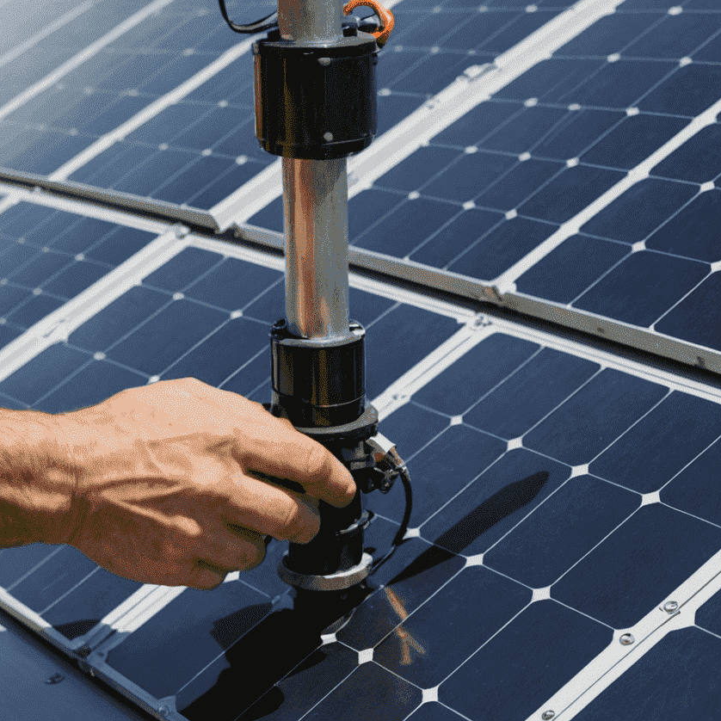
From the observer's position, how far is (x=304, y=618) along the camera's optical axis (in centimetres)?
305

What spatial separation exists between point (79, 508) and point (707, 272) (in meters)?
1.72

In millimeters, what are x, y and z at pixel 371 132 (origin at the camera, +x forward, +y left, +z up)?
(2791, -21, 466)

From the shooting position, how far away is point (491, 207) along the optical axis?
13.5ft

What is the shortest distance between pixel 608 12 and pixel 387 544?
2483 millimetres

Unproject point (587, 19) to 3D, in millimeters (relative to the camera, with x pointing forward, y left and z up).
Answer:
(4857, -796, 1201)

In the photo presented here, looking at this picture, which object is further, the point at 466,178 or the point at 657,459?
the point at 466,178

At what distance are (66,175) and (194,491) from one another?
3.34m

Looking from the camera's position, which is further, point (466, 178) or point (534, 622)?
point (466, 178)

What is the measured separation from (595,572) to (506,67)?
249cm

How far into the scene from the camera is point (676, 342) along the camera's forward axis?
3.25m

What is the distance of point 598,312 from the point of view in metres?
3.48

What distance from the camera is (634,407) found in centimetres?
317

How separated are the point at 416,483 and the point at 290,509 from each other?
62 cm

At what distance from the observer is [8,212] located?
570 centimetres

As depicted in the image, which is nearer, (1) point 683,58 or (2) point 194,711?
(2) point 194,711

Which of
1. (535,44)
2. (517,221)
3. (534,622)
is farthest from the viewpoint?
(535,44)

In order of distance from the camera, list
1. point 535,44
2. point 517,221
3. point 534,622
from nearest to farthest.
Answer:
point 534,622 < point 517,221 < point 535,44

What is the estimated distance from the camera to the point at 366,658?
2883mm

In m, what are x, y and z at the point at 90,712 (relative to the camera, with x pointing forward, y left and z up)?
(3.13, 0.64, -0.84)

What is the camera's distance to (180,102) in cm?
586

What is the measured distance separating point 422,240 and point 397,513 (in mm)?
1160

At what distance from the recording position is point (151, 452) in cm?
265
